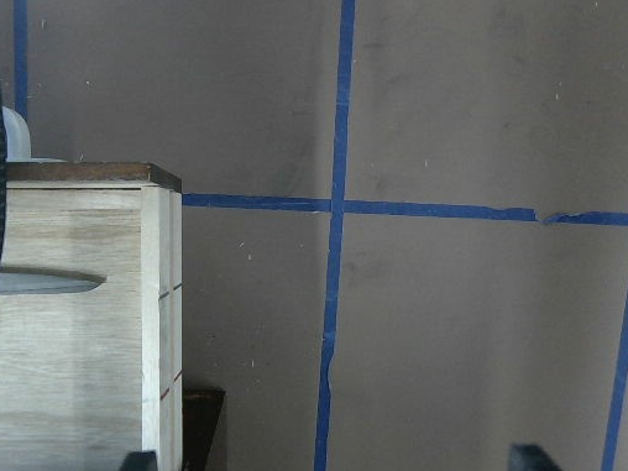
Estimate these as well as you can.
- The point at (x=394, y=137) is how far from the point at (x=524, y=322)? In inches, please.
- Roughly 7.1 inches.
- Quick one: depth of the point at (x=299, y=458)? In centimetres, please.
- Somewhere near 47.1 centimetres.
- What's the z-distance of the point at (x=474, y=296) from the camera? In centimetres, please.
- 46.1 centimetres or so.
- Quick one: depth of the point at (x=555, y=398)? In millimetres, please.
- Somewhere near 474 millimetres.
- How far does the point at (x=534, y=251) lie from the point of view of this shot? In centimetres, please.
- The depth is 45.8 centimetres.
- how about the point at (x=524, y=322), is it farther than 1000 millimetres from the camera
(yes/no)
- No
